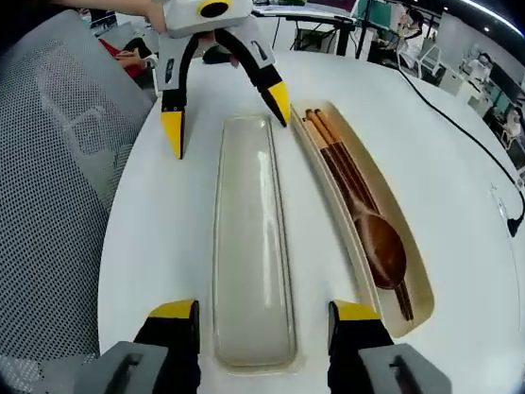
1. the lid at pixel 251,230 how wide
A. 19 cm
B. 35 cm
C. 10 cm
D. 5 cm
D
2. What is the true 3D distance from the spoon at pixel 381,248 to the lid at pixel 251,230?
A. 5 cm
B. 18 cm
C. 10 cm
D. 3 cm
C
